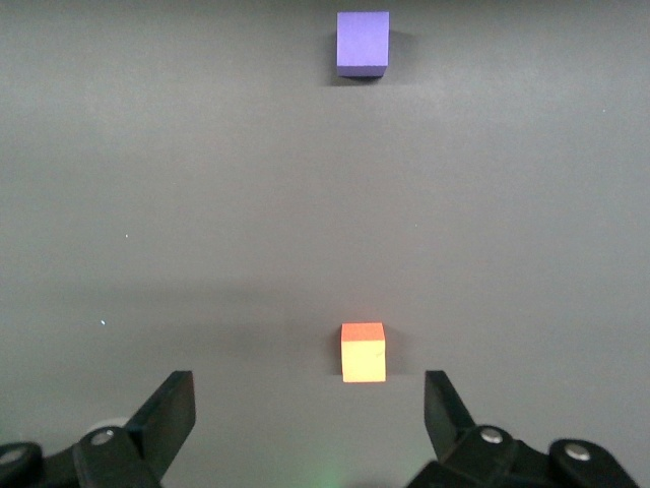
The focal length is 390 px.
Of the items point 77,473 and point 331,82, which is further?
point 331,82

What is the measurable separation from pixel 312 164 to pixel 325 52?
0.148 metres

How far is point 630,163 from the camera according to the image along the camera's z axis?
52.6cm

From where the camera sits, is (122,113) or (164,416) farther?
(122,113)

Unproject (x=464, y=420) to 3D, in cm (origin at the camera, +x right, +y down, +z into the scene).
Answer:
(4.0, 5.1, 11.3)

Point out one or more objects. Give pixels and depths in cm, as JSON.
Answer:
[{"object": "purple block", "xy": [363, 43], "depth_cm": 46.4}, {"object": "orange block", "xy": [363, 352], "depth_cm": 54.2}]

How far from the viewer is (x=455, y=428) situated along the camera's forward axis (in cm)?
11.3

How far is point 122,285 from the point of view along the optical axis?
608 mm

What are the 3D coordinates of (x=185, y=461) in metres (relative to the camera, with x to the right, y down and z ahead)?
(-0.242, 0.367, 0.664)

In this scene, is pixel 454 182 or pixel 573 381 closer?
pixel 454 182

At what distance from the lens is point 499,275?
0.568 m

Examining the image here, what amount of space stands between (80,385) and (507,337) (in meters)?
0.689

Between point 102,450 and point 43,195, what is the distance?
2.045 feet

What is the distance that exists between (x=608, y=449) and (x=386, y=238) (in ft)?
1.605

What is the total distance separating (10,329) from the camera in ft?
2.084

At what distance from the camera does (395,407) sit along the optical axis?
620 millimetres

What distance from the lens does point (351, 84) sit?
529 mm

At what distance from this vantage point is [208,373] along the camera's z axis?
2.062 feet
